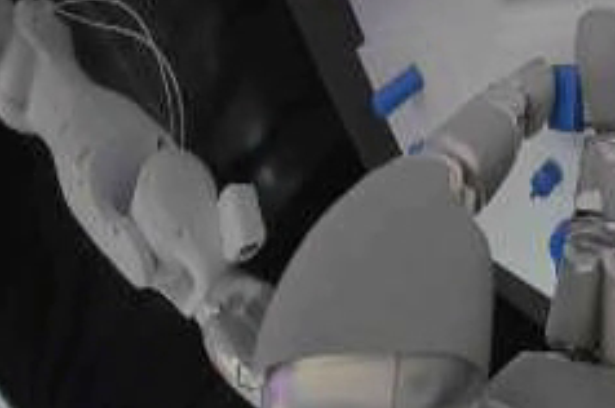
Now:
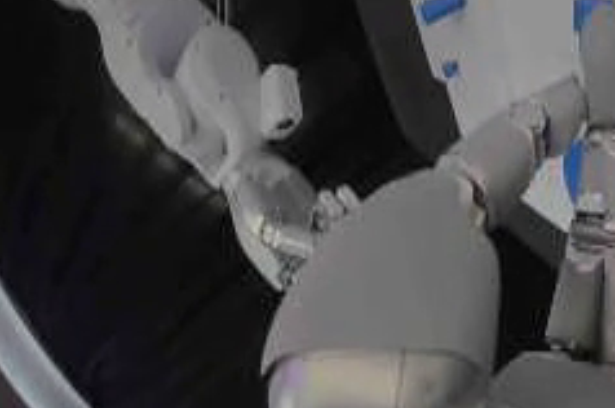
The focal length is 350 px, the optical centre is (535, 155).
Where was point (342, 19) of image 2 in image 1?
[307, 94]
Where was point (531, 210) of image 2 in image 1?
[522, 280]
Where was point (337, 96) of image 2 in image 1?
[311, 174]
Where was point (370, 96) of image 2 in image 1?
[346, 168]
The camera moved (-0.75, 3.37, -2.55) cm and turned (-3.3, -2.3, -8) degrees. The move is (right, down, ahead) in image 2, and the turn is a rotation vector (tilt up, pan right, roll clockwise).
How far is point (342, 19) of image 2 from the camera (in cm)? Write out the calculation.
Match in image 1: (307, 94)
Lens distortion: too large to triangulate
Depth ~ 64.3 cm
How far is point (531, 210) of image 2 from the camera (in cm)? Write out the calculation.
Match in image 1: (522, 280)
Lens distortion: too large to triangulate
Depth ~ 39.7 cm
